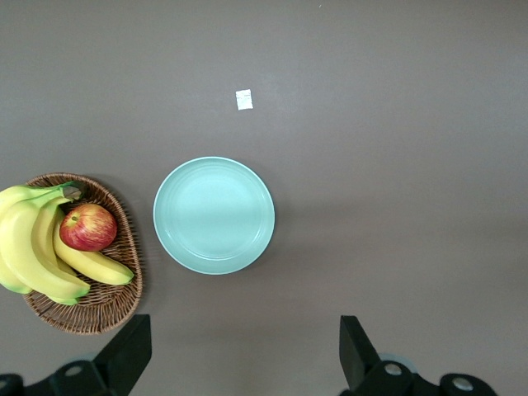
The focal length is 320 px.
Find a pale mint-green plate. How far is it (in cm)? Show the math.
Pixel: (214, 215)
Endpoints: (153, 215), (275, 215)
Size in pixels = 275 − 153 = 122 px
Physical size ≈ 19.9 cm
Depth = focal length × physical size / size in pixels = 320 × 19.9 / 122 = 52.2 cm
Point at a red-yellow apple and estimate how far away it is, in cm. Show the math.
Pixel: (87, 227)
Endpoints: (79, 249), (100, 206)
Size in pixels = √((100 − 79)² + (249 − 206)²) = 48 px
Physical size ≈ 7.0 cm
Depth = focal length × physical size / size in pixels = 320 × 7.0 / 48 = 46.7 cm
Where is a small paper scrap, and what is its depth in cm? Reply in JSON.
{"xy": [243, 99], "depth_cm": 51.7}
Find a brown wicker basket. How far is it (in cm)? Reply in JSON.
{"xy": [107, 310], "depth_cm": 55.5}
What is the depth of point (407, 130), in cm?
52.8
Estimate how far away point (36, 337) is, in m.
0.585
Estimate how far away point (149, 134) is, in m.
0.525
